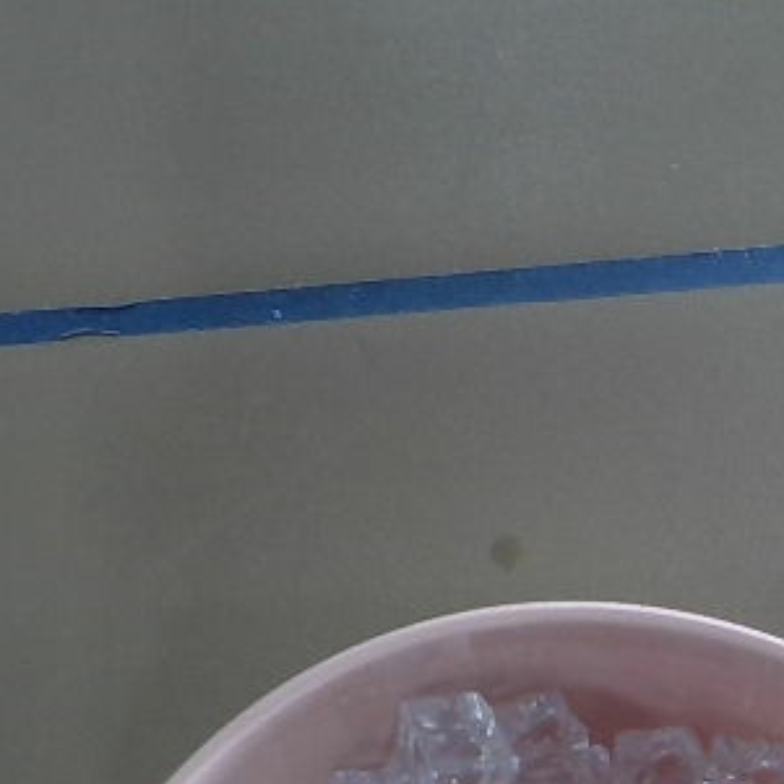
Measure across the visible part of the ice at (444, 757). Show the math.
Real size ≈ 2.6 cm
Edge pixels: (393, 763), (512, 750)
Size in the image = √((512 − 393)² + (763 − 750)²) = 120 px
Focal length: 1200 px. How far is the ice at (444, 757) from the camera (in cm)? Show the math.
Distance from the camera = focal length × real size / size in the image = 1200 × 2.6 / 120 = 26.0 cm
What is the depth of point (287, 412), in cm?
33.5
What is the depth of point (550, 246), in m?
0.33
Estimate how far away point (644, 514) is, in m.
0.32
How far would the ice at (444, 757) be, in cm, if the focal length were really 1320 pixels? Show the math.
Distance from the camera = focal length × real size / size in the image = 1320 × 2.6 / 120 = 28.6 cm
